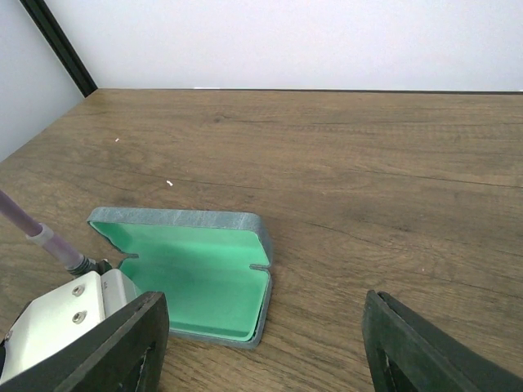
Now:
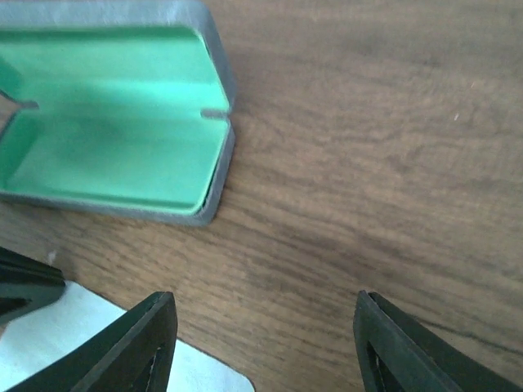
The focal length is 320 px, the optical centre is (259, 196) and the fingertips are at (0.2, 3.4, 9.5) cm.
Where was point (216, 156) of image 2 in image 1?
[261, 298]
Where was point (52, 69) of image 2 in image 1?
[154, 236]
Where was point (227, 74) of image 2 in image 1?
[269, 246]
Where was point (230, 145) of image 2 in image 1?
[269, 289]
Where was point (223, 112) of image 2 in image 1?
[265, 266]
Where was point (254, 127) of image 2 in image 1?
[285, 274]
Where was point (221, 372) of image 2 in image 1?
out of view
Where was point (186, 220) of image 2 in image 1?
[241, 344]
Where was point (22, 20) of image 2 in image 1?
[153, 221]
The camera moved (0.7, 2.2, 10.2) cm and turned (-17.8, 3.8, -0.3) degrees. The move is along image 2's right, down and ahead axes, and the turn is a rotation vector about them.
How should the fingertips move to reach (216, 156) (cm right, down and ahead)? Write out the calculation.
Match in image 1: (261, 298)
Lens distortion: small
With the camera's turn undone = (261, 298) rotated by (17.8, -3.8, 0.3) degrees = (240, 195)
Parallax in y = 195 - 156 = 39 px
Pixels from centre = 195 - 196 = -1 px
Depth = (focal length * move down - pixels from centre * move ahead) / parallax = (320 * 2.2 - (-1) * 10.2) / 39 = (704 - (-10.2)) / 39 = 714.2 / 39 = 18.3 cm
Right of the camera = (x - centre x) * depth / focal length = (216 - 259) * 18.3 / 320 = -2.5 cm
Down from the camera = (y - centre y) * depth / focal length = (156 - 196) * 18.3 / 320 = -2.3 cm
Offset = (right, down, depth) - fingertips = (-2.5, -2.3, 18.3) - (0.2, 3.4, 9.5) = (-2.7, -5.7, 8.8) cm
Between the fingers? no
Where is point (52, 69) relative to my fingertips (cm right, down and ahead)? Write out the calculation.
Match in image 1: (154, 236)
Lens distortion: small
With the camera's turn undone = (154, 236) rotated by (17.8, -3.8, 0.3) degrees = (129, 135)
Parallax in x = 129 - 52 = 77 px
Pixels from centre = 129 - 259 = -130 px
Depth = (focal length * move right - pixels from centre * move ahead) / parallax = (320 * 0.7 - (-130) * 10.2) / 77 = (224 - (-1326)) / 77 = 1550 / 77 = 20.1 cm
Right of the camera: about -13.2 cm
Down from the camera: about -8.1 cm
Offset = (right, down, depth) - fingertips = (-13.2, -8.1, 20.1) - (0.2, 3.4, 9.5) = (-13.4, -11.5, 10.6) cm
Between the fingers? no
